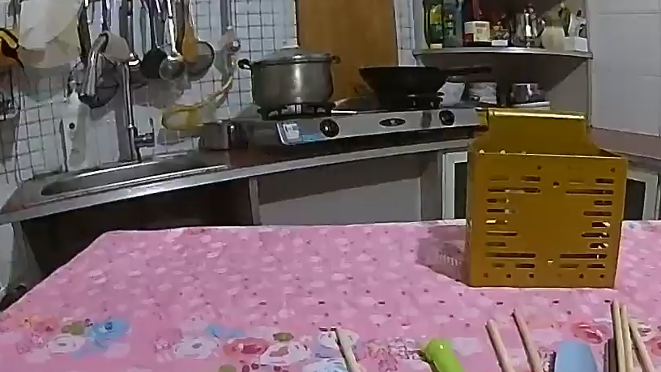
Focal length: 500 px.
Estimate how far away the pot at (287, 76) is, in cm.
145.7
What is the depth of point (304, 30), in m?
1.71
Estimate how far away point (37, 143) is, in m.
1.36
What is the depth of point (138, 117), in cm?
147.7
